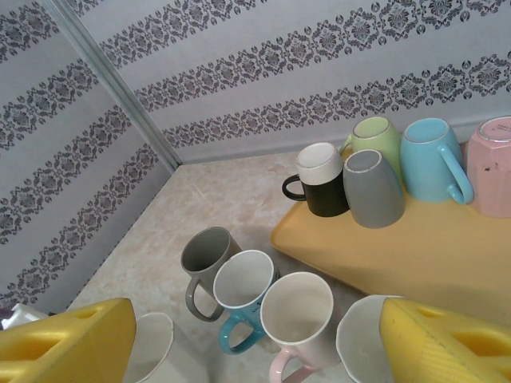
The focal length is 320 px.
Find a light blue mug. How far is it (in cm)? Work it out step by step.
Pixel: (435, 177)
Edges: (419, 121), (443, 200)
Span in pixels = sqrt((443 - 419)^2 + (200 - 121)^2) = 83 px
Real span: about 12.1 cm
Distance = focal length * real span / span in pixels = 320 * 12.1 / 83 = 46.7 cm
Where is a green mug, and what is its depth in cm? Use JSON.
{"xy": [375, 133], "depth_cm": 47.1}
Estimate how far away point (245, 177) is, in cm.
74.4
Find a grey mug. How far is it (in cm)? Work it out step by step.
Pixel: (373, 191)
Edges: (360, 150), (384, 226)
Span in pixels = sqrt((384 - 360)^2 + (226 - 150)^2) = 80 px
Real span: about 11.7 cm
Distance = focal length * real span / span in pixels = 320 * 11.7 / 80 = 46.8 cm
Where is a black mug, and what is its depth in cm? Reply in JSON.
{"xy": [320, 163], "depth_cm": 48.1}
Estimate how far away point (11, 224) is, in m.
0.66
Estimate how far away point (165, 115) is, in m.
0.88
